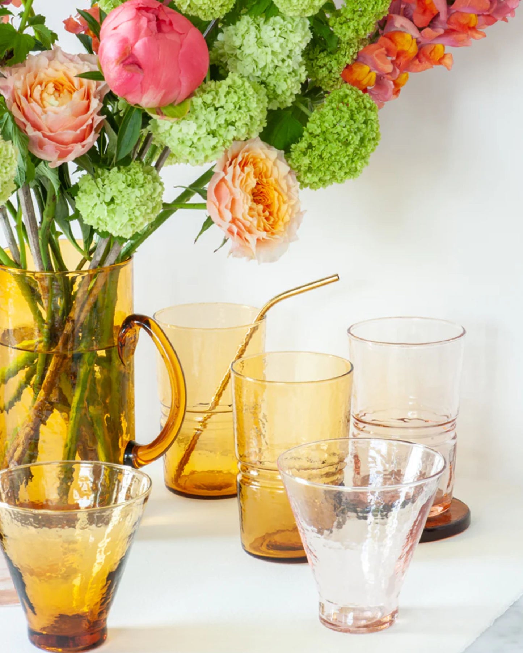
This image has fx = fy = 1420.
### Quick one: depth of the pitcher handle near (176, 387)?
97.8 cm

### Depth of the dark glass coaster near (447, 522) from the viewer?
99.5 cm

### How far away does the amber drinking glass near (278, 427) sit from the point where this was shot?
93.7 cm

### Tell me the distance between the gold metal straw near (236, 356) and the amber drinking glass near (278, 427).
13.7 cm

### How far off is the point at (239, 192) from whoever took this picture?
89.8 cm

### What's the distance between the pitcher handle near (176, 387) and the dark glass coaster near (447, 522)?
21.2 cm

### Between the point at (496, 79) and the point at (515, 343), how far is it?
19.9 cm

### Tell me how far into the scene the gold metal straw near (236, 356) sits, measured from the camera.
106.3 cm

